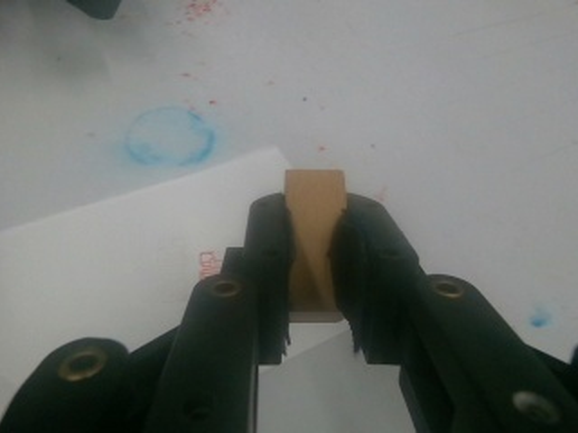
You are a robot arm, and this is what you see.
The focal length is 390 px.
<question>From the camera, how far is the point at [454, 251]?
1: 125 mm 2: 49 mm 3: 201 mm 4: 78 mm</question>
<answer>3</answer>
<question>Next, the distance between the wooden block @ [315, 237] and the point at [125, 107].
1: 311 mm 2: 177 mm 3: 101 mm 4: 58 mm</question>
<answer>2</answer>
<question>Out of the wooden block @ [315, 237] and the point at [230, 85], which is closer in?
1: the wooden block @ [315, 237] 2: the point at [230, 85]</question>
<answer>1</answer>
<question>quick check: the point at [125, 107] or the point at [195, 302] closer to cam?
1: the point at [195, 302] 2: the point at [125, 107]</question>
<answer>1</answer>
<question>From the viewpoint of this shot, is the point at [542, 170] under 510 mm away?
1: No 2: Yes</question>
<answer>2</answer>
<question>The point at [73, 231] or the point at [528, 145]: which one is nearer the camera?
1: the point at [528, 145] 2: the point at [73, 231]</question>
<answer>2</answer>
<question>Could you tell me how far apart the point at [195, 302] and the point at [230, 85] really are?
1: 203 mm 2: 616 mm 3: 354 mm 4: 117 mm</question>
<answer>1</answer>
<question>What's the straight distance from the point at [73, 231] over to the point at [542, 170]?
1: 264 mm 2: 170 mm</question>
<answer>1</answer>
